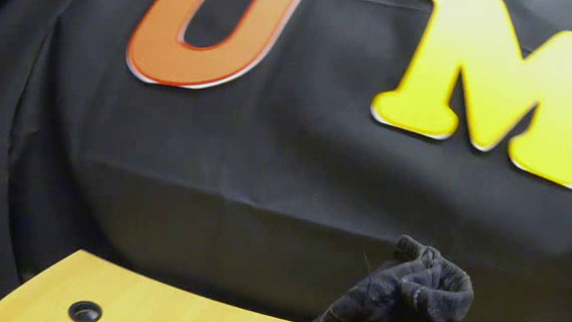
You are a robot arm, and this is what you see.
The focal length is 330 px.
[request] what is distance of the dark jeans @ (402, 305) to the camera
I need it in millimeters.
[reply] 95 mm
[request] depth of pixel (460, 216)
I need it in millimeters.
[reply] 379 mm
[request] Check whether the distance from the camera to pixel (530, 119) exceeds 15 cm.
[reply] yes
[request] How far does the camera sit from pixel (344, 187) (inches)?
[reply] 16.3 in
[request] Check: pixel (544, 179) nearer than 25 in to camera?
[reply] yes
